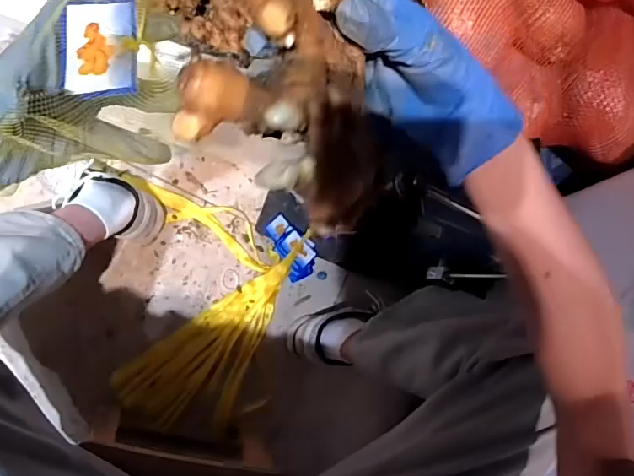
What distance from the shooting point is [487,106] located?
0.28 m

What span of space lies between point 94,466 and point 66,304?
0.33 m

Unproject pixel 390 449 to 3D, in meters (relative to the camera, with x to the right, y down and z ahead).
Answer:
(0.080, 0.205, 0.476)

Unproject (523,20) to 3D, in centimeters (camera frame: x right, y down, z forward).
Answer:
(26.7, -24.9, 56.1)

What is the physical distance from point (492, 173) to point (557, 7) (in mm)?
401

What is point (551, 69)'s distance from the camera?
23.86 inches

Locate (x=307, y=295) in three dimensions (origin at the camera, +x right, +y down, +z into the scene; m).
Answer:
(-0.013, 0.091, 0.832)

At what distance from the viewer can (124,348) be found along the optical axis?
74.1cm

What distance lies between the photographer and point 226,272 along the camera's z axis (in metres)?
0.80

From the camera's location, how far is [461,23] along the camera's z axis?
0.55 meters

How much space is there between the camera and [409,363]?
0.60 meters

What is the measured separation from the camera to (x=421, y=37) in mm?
240

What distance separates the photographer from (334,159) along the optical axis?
18.5 cm

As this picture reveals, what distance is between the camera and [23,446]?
1.332 feet

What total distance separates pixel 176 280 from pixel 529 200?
0.60m
